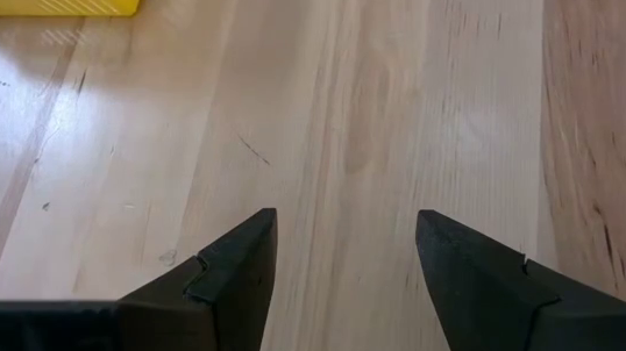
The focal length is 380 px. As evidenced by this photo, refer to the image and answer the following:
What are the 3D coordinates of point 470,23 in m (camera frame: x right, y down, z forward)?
(0.065, -0.063, 0.154)

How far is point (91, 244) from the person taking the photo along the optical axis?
0.167 m

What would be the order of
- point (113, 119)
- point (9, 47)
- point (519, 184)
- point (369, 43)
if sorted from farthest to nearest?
point (9, 47)
point (113, 119)
point (369, 43)
point (519, 184)

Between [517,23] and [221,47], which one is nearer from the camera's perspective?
[517,23]

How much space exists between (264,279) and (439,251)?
0.140ft

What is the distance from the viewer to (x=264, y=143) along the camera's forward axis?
0.161 meters

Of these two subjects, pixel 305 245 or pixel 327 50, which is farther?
pixel 327 50

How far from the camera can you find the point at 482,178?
13.7 centimetres

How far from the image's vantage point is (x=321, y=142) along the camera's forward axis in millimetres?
155

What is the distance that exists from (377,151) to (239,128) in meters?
0.061

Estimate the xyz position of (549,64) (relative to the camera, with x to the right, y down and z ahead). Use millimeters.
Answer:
(91, -43, 142)

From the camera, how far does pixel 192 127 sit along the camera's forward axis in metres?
0.171

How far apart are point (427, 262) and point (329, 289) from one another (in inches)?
1.96

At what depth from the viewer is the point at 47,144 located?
188mm

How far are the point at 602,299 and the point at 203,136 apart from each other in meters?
0.149

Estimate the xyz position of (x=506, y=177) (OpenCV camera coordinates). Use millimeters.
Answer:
(70, 1, 135)

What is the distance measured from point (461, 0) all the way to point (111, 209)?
0.178 m

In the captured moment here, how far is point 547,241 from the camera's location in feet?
0.417

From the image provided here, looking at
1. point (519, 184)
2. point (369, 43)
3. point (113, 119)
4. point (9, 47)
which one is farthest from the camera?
point (9, 47)

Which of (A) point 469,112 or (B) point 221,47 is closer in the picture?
(A) point 469,112

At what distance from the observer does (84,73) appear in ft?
0.639

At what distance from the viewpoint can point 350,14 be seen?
168 mm

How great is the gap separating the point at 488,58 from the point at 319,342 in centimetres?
12.7
